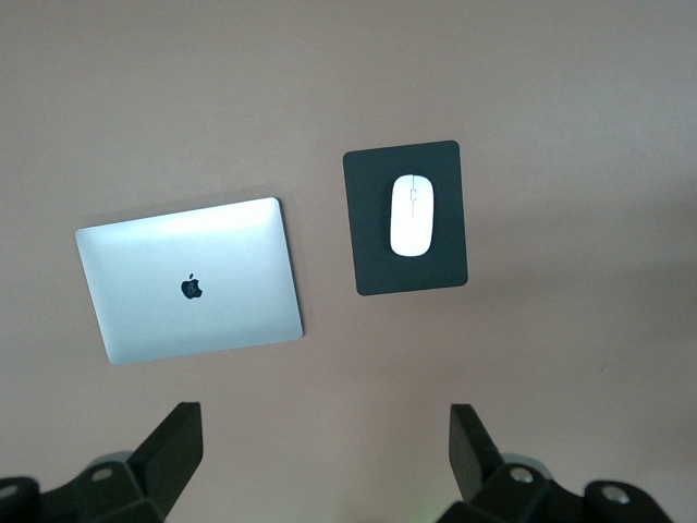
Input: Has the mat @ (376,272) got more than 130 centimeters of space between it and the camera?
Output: No.
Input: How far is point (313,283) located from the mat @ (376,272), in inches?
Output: 3.7 inches.
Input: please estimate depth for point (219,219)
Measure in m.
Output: 0.607 meters.
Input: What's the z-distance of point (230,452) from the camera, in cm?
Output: 67.9 centimeters.
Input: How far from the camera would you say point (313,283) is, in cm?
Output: 62.9 centimeters.
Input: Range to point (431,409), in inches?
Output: 26.0 inches.
